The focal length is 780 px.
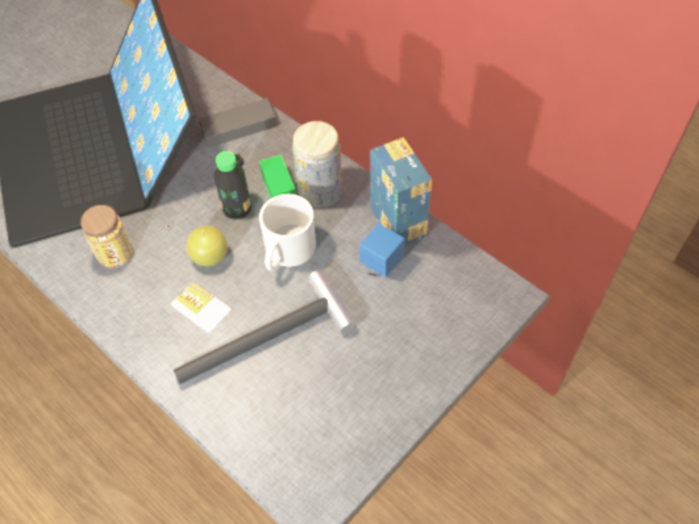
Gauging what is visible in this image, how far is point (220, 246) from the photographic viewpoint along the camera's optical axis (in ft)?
4.156

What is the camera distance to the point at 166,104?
131.1cm

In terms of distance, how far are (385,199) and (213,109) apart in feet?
1.452

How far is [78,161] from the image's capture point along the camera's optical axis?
1.420m

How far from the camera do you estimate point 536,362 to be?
2067mm

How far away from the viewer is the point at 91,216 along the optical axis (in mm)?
1236

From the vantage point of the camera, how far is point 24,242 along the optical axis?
1.328 meters

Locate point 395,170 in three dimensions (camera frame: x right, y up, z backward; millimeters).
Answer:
(71, 142, -1208)

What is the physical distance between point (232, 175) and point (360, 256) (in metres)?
0.247

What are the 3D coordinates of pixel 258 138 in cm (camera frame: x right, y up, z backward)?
(-17.0, 23.0, -145.7)

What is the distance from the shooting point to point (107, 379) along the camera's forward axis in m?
2.182

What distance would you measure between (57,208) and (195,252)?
0.962ft

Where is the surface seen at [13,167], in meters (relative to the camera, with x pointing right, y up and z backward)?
(-0.612, 0.172, -1.416)

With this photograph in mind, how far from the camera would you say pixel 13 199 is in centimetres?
137.6

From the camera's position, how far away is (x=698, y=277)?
2310 millimetres

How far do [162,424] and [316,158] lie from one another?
1.140 m
